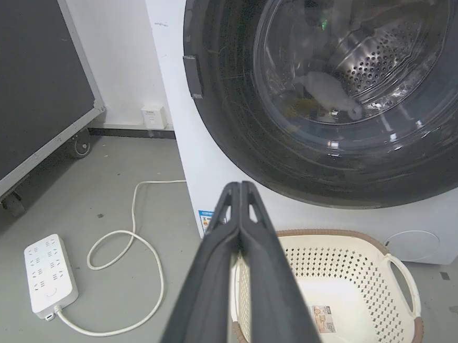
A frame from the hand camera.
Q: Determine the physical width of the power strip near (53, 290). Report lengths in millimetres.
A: 113
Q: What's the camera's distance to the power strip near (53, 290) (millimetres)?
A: 612
